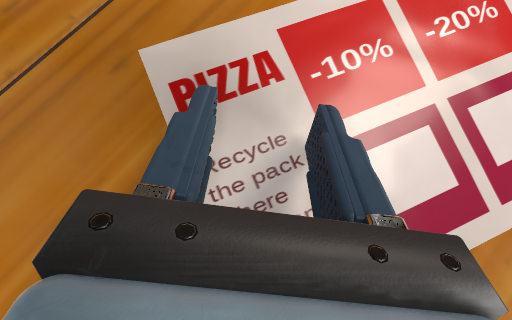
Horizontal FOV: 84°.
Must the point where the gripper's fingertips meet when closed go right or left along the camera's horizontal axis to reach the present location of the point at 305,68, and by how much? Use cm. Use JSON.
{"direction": "right", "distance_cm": 2.7}

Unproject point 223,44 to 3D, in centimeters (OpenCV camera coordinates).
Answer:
(-2.0, -7.3, 18.0)

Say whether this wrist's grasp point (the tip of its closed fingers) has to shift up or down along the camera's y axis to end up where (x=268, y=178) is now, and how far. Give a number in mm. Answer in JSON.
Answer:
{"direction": "down", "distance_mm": 33}

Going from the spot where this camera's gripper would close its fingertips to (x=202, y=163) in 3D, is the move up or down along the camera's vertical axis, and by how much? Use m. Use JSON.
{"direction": "down", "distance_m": 0.023}

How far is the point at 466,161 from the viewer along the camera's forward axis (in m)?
0.185

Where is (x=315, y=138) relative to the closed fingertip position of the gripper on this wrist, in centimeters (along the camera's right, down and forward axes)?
(2.5, 1.1, -1.0)

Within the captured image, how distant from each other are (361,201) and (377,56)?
13.6 centimetres

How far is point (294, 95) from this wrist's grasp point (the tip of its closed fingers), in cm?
3.9

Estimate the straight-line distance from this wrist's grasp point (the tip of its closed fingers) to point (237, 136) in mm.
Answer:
26

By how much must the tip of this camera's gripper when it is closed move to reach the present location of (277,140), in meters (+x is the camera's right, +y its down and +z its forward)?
(0.009, 0.010, 0.022)

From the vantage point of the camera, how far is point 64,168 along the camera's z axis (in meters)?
0.158

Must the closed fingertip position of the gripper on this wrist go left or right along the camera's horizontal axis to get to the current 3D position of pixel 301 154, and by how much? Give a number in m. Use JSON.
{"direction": "right", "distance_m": 0.023}

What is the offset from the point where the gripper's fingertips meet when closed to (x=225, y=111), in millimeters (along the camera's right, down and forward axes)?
(-23, -7, 21)

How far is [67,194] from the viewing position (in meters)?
0.156

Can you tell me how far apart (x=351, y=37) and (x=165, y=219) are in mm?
180

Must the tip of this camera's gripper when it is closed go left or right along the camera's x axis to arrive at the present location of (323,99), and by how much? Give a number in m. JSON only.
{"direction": "right", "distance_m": 0.038}

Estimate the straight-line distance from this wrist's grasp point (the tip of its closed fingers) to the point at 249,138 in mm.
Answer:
23

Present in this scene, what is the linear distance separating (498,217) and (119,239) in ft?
0.722

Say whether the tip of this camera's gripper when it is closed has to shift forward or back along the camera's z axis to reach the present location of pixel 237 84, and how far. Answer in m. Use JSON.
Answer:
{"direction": "forward", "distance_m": 0.025}

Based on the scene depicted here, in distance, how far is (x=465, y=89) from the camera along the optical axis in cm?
19.4
